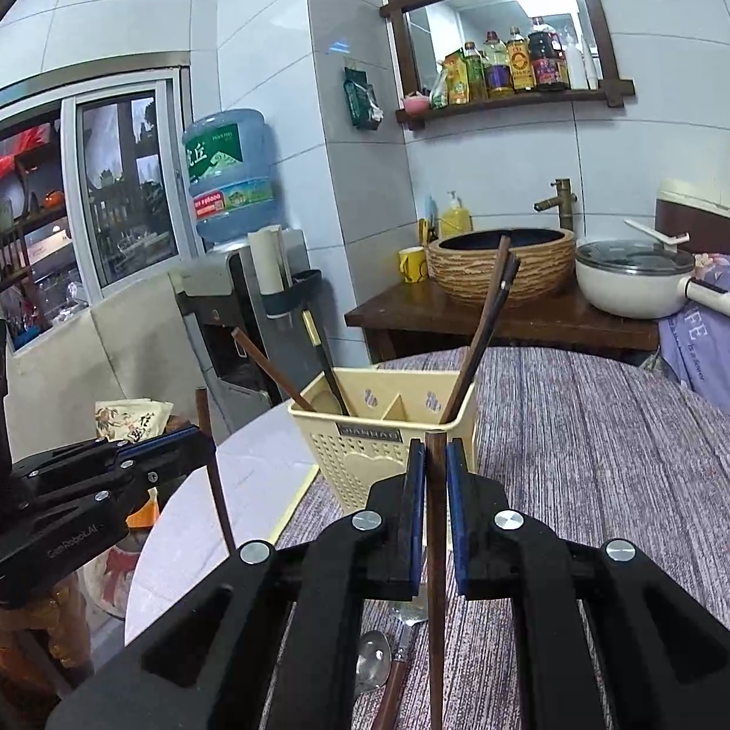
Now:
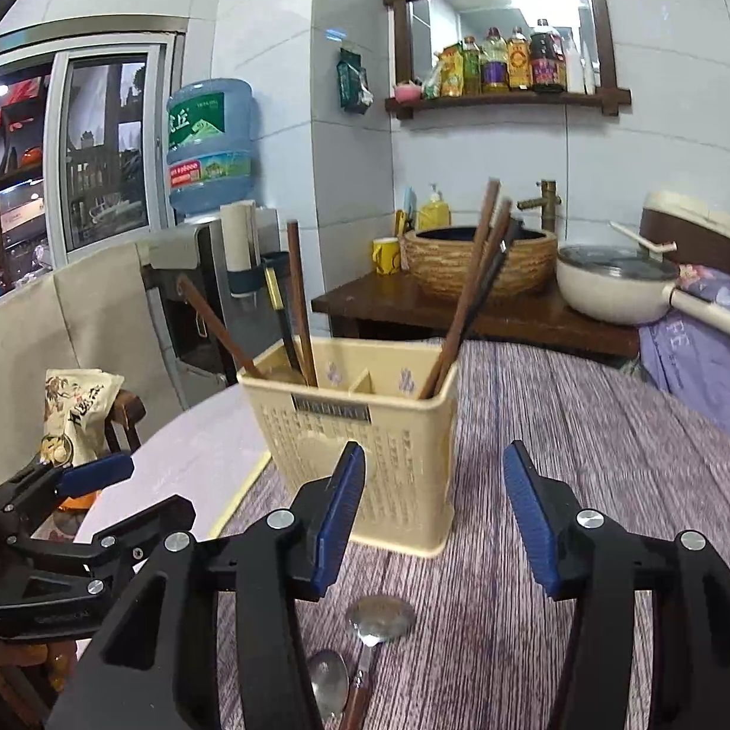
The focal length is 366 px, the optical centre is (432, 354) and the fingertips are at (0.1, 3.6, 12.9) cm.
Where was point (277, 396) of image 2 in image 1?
[323, 424]
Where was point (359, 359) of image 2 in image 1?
[390, 385]
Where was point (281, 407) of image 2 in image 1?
[327, 432]
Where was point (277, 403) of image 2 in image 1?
[323, 429]
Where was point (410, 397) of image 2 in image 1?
[433, 421]
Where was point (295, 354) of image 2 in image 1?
[335, 384]
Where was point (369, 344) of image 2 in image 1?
[398, 371]
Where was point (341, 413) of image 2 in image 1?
[378, 436]
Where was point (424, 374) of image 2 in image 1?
[446, 396]
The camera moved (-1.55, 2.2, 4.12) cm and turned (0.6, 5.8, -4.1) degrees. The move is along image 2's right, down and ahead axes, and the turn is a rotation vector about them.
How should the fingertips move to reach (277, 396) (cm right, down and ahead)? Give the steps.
Match in image 1: (323, 424)
Lens distortion: small
Without the rotation = (323, 424) rotated by (-0.6, -5.8, 4.1) degrees = (276, 421)
Disparity in y = 421 - 396 = 25 px
Pixels from centre = 421 - 354 = 67 px
Depth = (focal length × move down - pixels from centre × move ahead) / disparity = (366 × 2.2 - 67 × 4.12) / 25 = (805.2 - 276.04) / 25 = 529.16 / 25 = 21.2 cm
Right of the camera ≈ -9.6 cm
Down from the camera ≈ 2.6 cm
From the fingertips = (right, down, depth) - fingertips = (-9.6, 2.6, 21.2) - (0.1, 3.6, 12.9) = (-9.7, -1.0, 8.3) cm
If I closed now, would that point be between the fingertips? no
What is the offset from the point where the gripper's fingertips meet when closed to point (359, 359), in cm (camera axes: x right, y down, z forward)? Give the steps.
Match in image 1: (390, 385)
Lens distortion: small
Without the rotation = (390, 385) rotated by (-0.6, -5.8, 4.1) degrees = (350, 385)
Disparity in y = 385 - 359 = 26 px
Pixels from centre = 385 - 354 = 31 px
Depth = (focal length × move down - pixels from centre × move ahead) / disparity = (366 × 2.2 - 31 × 4.12) / 26 = (805.2 - 127.72) / 26 = 677.48 / 26 = 26.1 cm
Right of the camera = (x - centre x) × depth / focal length = (359 - 432) × 26.1 / 366 = -5.2 cm
Down from the camera = (y - centre y) × depth / focal length = (359 - 354) × 26.1 / 366 = 0.4 cm
From the fingertips = (right, down, depth) - fingertips = (-5.2, 0.4, 26.1) - (0.1, 3.6, 12.9) = (-5.3, -3.2, 13.2) cm
If I closed now, would that point be between the fingertips? no
